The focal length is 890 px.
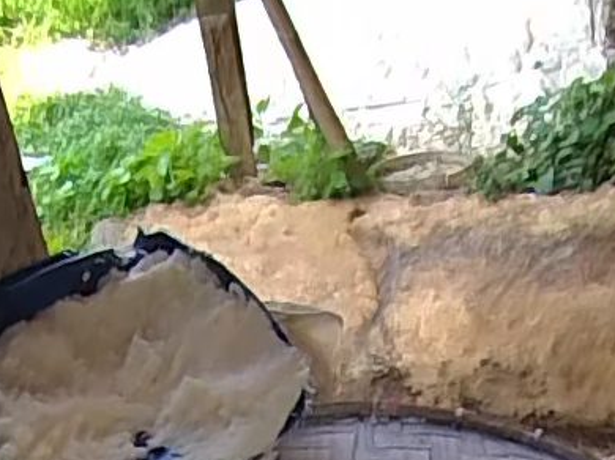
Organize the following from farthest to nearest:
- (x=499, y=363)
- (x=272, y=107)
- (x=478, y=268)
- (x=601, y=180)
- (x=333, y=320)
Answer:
1. (x=272, y=107)
2. (x=601, y=180)
3. (x=478, y=268)
4. (x=499, y=363)
5. (x=333, y=320)

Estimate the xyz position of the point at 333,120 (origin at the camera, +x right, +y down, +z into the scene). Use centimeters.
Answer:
(6.4, -26.9, 218.9)

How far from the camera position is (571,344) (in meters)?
1.824

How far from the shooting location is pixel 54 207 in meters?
2.368

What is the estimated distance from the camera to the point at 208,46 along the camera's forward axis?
2.071 metres

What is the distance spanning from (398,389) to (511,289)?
1.162ft

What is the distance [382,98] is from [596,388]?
1377 mm

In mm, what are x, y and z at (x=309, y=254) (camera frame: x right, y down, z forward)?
(6, 59, 2157)

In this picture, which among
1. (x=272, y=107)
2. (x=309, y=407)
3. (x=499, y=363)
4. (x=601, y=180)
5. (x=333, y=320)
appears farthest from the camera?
(x=272, y=107)

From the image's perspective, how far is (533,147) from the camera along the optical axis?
246.4cm

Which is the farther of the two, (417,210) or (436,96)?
(436,96)

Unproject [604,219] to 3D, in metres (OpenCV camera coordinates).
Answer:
(0.712, -0.024, 2.136)

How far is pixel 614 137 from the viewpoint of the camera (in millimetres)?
2364

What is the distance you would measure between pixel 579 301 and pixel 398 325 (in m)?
0.394

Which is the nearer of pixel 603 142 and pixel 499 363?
pixel 499 363

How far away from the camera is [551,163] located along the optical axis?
2351 mm

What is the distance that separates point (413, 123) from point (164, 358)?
6.472 ft

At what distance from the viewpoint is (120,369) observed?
93.4 centimetres

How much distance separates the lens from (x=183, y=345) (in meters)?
0.922

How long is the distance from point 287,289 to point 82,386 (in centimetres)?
120.1

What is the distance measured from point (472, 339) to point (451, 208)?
0.497m

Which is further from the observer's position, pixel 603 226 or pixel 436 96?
pixel 436 96

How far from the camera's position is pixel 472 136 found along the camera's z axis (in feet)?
8.684
